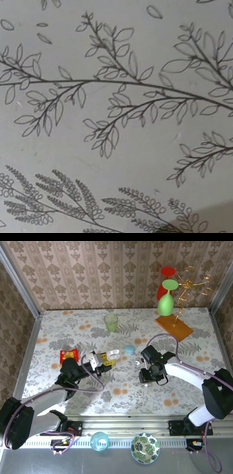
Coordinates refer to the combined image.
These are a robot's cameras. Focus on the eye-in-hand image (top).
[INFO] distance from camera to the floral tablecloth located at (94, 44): 124 millimetres.
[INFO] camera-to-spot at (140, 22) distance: 119 millimetres.
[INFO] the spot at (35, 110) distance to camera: 132 millimetres.
